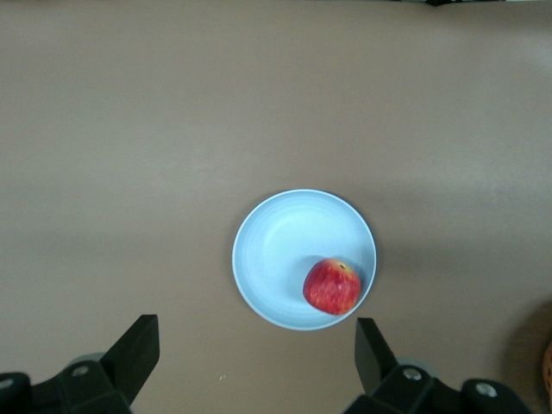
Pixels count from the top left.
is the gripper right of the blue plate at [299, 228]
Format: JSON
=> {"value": false}
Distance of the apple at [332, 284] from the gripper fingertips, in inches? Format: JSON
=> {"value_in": 11.4}
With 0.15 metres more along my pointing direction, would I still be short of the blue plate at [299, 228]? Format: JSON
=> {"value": true}
